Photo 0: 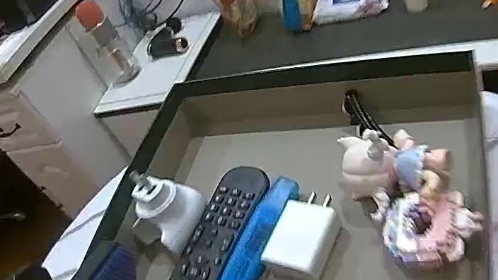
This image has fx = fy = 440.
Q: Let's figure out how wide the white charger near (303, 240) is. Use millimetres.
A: 43
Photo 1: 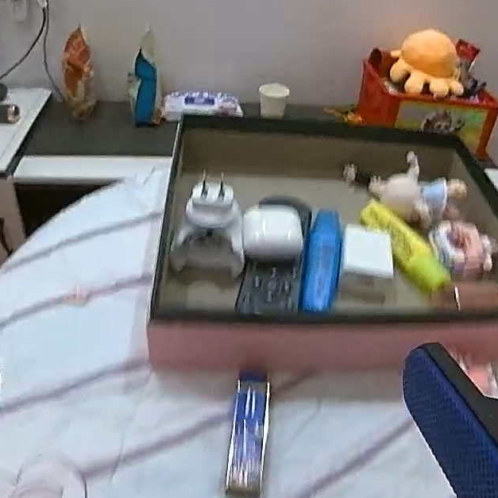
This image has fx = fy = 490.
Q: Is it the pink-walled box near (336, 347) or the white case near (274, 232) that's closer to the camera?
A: pink-walled box
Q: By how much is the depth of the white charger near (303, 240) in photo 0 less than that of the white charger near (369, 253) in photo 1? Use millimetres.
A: 63
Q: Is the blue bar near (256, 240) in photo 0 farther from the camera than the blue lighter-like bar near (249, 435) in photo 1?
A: Yep
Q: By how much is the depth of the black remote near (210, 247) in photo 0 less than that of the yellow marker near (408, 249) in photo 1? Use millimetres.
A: 49
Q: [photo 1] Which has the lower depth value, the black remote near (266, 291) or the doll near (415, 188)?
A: black remote
